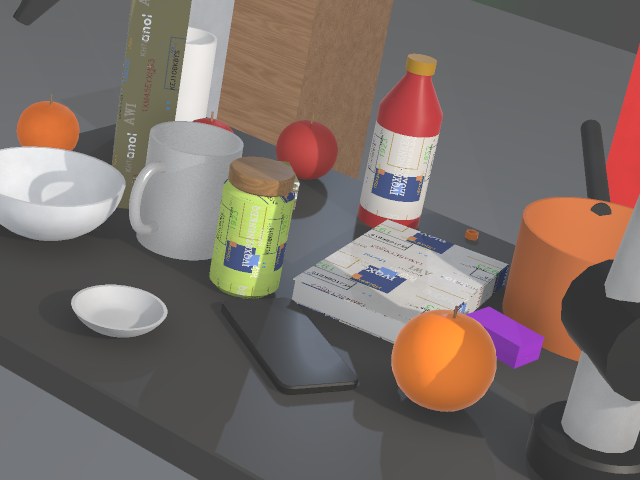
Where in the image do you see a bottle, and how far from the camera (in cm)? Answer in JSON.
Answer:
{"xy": [402, 148], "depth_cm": 137.2}

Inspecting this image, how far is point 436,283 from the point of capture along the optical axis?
1259 millimetres

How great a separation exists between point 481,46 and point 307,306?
14.431 ft

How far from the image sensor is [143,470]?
239.2cm

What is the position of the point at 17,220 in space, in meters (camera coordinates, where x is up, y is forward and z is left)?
(0.017, 1.205, 0.269)

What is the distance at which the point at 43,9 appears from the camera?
755mm

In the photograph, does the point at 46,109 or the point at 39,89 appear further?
the point at 39,89

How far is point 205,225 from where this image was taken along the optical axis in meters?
1.254

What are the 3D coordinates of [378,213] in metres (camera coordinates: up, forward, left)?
(0.027, 1.404, -0.061)

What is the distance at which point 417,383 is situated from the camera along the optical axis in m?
1.057

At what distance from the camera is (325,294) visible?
1206 millimetres

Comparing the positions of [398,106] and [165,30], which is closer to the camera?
[165,30]

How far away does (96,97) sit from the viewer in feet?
13.514

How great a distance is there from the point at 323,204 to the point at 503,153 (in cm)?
293.4

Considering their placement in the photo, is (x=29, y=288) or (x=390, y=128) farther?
(x=390, y=128)

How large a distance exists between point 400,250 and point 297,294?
0.463 ft

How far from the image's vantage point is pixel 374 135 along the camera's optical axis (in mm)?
1395

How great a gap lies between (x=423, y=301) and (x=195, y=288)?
0.205 m

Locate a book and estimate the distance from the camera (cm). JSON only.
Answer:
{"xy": [397, 280], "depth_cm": 125.0}
